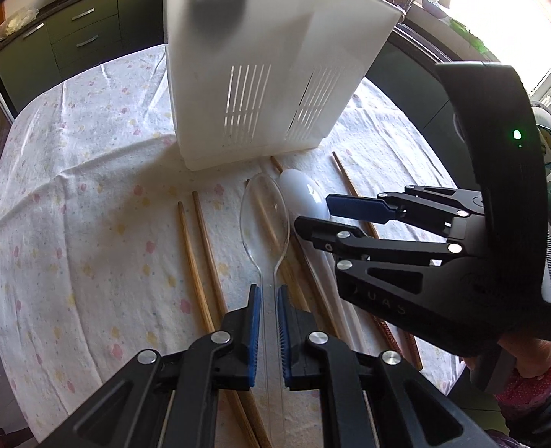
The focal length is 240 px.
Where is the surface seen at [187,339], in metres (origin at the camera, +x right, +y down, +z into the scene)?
(-0.056, 0.073, 0.130)

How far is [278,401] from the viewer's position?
12.5 centimetres

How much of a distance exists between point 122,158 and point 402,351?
29.6 cm

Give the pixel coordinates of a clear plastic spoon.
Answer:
(263,218)

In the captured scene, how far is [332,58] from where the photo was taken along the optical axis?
0.394 ft

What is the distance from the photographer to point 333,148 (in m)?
0.232

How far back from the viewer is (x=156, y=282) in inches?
5.52

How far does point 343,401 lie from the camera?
4.8cm

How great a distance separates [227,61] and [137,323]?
166mm

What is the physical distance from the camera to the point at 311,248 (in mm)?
176

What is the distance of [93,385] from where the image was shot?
9.5 centimetres

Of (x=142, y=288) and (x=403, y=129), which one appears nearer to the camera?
(x=142, y=288)

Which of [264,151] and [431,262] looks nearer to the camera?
[431,262]

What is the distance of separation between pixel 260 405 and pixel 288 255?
0.359ft

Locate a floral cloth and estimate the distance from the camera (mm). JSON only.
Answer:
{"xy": [79, 232], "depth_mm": 136}

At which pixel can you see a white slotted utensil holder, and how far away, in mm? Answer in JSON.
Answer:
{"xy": [269, 79], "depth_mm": 123}

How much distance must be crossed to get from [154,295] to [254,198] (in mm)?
103

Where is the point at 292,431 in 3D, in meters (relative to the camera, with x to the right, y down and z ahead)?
(0.014, 0.145, 0.117)

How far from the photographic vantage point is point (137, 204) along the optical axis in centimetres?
15.8
